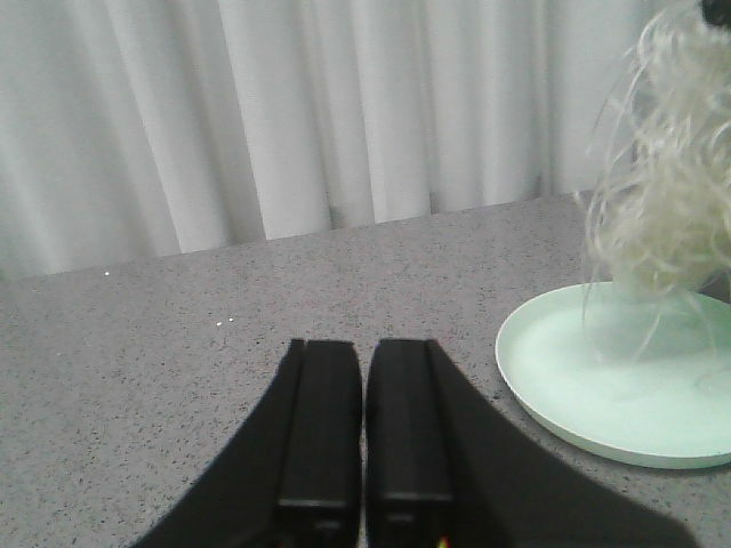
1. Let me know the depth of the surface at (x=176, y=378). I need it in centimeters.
roughly 46.1 cm
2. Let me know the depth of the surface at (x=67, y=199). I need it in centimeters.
roughly 68.6 cm
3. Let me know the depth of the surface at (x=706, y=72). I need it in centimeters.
roughly 29.1 cm
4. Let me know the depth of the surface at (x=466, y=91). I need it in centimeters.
roughly 65.7 cm
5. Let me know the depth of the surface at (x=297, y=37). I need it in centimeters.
roughly 62.7 cm
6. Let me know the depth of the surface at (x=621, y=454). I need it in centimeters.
roughly 31.1 cm
